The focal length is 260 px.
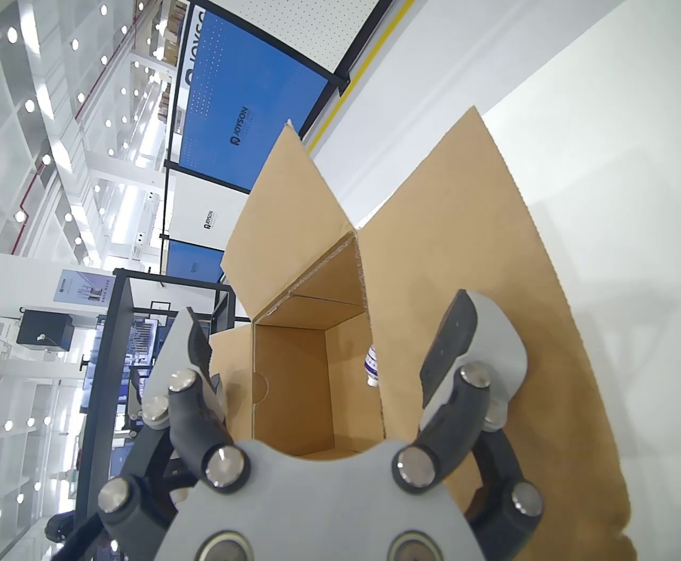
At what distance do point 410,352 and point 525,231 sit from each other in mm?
103

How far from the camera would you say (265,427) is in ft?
1.342

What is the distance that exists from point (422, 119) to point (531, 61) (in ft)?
1.711

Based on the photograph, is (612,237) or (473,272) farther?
(612,237)

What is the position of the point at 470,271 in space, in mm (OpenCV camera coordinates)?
(59, -4, 108)

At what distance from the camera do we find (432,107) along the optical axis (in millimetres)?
1257

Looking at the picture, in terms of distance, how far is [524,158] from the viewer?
0.886 feet

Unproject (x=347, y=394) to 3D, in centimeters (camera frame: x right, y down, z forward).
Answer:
(2.8, 19.7, 44.9)

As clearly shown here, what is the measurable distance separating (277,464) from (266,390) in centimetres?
40.3

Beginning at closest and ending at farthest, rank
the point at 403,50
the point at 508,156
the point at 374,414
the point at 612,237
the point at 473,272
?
the point at 473,272
the point at 612,237
the point at 508,156
the point at 374,414
the point at 403,50

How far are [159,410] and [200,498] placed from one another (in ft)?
0.098

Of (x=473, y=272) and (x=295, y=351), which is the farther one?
(x=295, y=351)

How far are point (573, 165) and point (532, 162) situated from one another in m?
0.040

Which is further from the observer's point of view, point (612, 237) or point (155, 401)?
point (612, 237)

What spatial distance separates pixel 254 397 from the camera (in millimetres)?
416

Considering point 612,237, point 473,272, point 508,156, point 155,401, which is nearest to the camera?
point 155,401

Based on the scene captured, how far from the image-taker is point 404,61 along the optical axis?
1.502 meters

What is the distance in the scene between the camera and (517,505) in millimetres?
61

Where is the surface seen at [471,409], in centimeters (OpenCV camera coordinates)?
(3.7, 3.3, 6.6)

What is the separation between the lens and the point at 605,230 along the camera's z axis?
0.673 feet

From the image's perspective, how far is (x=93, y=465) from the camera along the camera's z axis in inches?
25.04

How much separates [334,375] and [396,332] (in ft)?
1.106

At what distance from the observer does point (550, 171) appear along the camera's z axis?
0.811 ft
